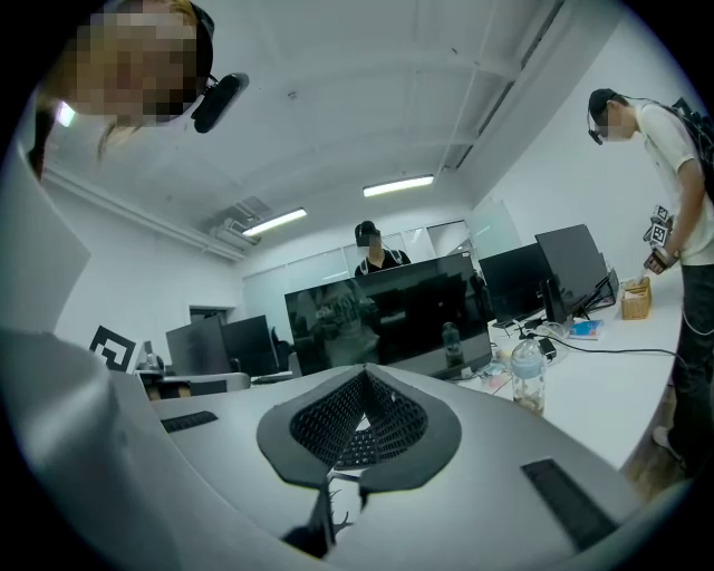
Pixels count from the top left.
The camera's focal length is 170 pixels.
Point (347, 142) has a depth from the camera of 2.1 m.
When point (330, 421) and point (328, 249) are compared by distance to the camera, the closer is point (330, 421).
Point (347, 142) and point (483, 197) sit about 2.6 m from each other.
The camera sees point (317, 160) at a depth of 2.3 m.
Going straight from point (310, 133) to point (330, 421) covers 2.9 m.
